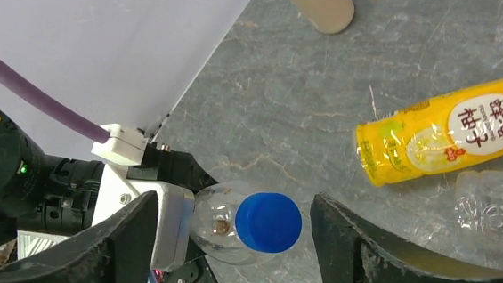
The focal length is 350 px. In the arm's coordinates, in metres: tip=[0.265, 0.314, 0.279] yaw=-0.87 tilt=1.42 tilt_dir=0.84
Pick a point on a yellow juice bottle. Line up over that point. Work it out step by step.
Yellow juice bottle: at (441, 144)
Where the gripper would land: (270, 214)
Gap right in the picture ≈ 0.057 m
Gap up in the picture ≈ 0.096 m
Picture right, in the arm's axes = (cos(yaw), sin(yaw)) = (cos(-0.87), sin(-0.87)) = (0.645, -0.764)
Picture up, in the arm's axes = (-sin(yaw), cos(yaw)) = (0.764, 0.645)
Move = gap right * picture right + gap up * picture up = 0.057 * (0.645, -0.764) + 0.096 * (0.764, 0.645) = (0.110, 0.018) m
Target = tip + move = (0.265, 0.314) + (0.110, 0.018) = (0.375, 0.332) m
Distance to move = sqrt(0.110^2 + 0.018^2) = 0.111 m
Lined up to begin with (within 0.02 m)? 0.111 >= 0.02, so no
